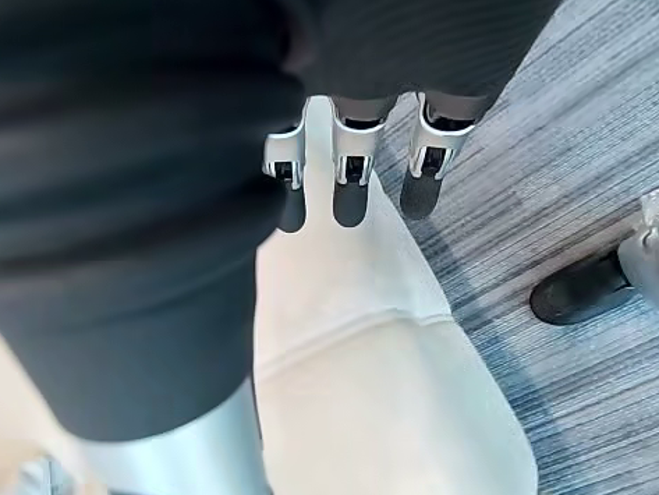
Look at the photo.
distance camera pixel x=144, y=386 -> 6.0 cm.
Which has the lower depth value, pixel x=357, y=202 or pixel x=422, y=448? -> Pixel x=357, y=202.
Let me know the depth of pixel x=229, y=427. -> 7.0 cm.
